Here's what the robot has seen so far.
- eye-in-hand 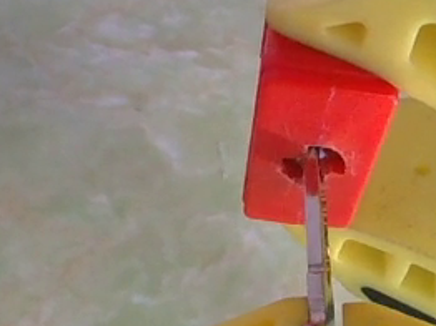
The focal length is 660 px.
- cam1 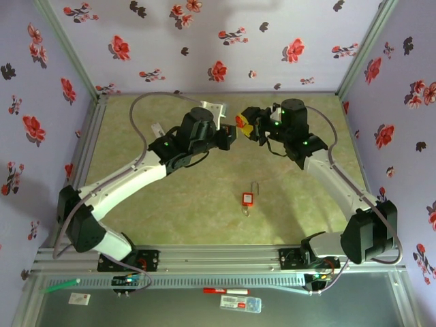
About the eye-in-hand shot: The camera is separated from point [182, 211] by 16.7 in.
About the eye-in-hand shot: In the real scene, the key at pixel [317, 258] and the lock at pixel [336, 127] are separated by 0.8 in, point to point.
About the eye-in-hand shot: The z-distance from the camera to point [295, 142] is 4.0 in.
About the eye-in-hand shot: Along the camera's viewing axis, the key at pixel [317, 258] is 3.7 in out.
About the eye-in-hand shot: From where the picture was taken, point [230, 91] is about 18.8 in away.
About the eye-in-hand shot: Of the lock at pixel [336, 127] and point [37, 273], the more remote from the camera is point [37, 273].
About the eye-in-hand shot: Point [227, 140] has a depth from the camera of 18.0 in.
